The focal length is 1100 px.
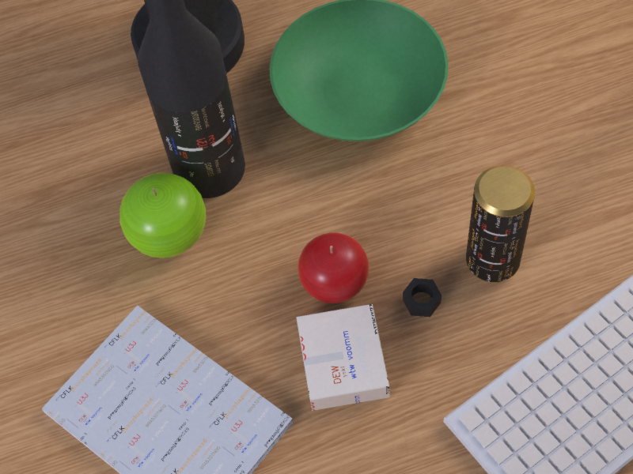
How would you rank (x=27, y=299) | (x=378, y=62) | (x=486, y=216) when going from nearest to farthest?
(x=486, y=216) → (x=27, y=299) → (x=378, y=62)

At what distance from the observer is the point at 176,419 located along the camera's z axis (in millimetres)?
1007

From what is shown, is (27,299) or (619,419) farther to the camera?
(27,299)

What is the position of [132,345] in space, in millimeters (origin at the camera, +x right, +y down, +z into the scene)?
(-175, 103, 1046)

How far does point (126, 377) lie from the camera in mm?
1030

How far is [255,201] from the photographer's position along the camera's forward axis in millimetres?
1130

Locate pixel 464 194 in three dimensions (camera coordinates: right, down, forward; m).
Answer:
(0.150, -0.043, 1.119)

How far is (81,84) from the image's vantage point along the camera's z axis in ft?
3.998

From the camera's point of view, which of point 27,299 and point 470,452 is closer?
point 470,452

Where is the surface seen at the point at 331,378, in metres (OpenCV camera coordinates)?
(0.014, 0.129, 0.999)

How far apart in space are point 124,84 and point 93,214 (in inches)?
6.61

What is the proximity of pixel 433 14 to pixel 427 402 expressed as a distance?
1.518ft

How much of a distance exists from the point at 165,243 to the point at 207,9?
255 millimetres

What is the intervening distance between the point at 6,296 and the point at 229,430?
0.898 ft

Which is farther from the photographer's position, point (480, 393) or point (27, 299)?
point (27, 299)

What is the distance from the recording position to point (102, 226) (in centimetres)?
112.7

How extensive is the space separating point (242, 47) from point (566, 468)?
0.572 metres

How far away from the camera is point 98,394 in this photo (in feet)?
3.358

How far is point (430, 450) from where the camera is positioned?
3.246 ft

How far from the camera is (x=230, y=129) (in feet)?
3.502

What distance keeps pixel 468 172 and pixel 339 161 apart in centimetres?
13.4

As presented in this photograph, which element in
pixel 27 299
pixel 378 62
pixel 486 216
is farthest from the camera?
pixel 378 62

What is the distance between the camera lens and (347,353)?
101.1 centimetres
